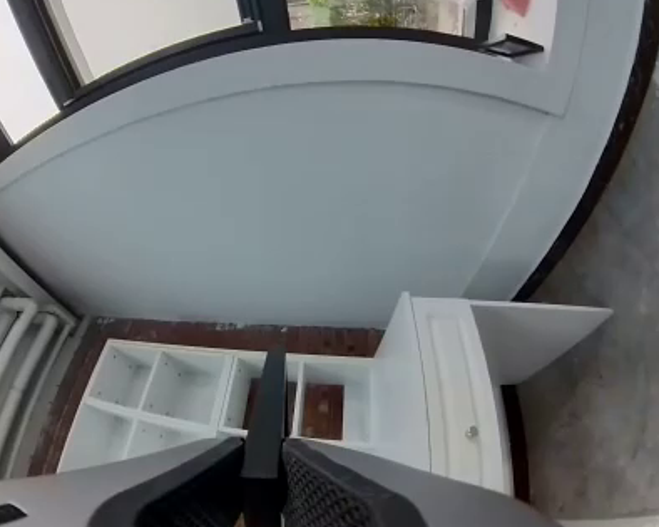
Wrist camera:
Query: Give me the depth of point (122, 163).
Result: 25.1 inches
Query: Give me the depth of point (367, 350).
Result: 48.2 inches
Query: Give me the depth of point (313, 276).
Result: 40.9 inches
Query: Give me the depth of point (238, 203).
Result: 31.1 inches
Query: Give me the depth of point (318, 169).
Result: 28.7 inches
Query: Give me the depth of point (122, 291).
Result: 43.1 inches
